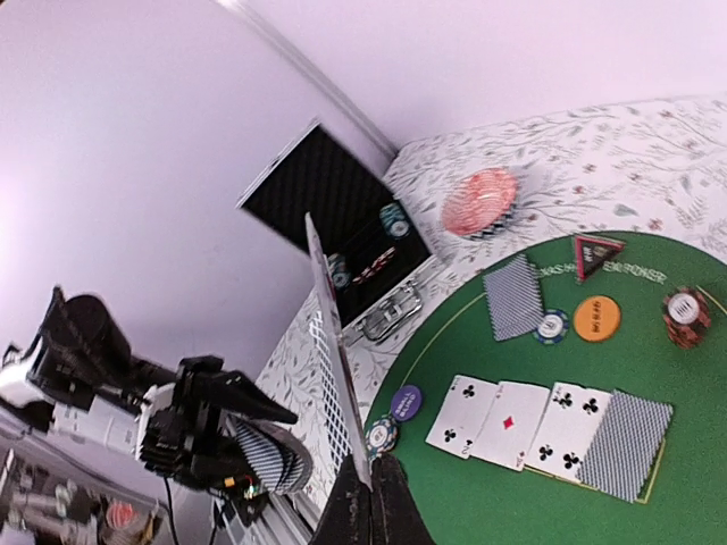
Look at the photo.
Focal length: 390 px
In camera coordinates, the diamond card at 511,424 has a depth of 340 mm.
In camera coordinates, the spot at 152,82 has a depth of 623 mm.
In camera coordinates, the spot at 645,125 has a depth of 407 mm.
In camera coordinates, the spot at 686,108 has a depth of 363 mm.
